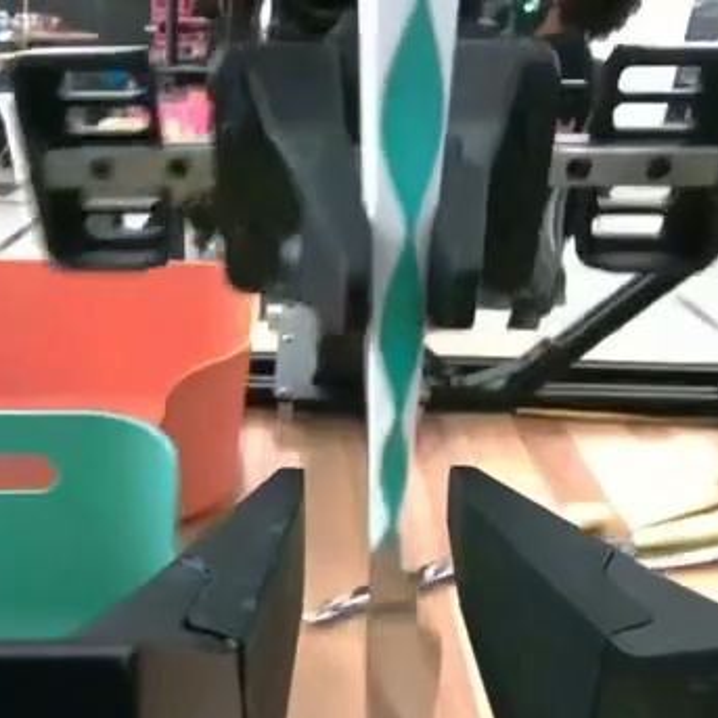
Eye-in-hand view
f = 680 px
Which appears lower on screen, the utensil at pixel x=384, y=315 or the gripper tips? the gripper tips
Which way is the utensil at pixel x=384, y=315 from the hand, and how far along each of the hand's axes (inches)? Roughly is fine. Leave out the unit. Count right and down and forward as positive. (0, -1, 1)
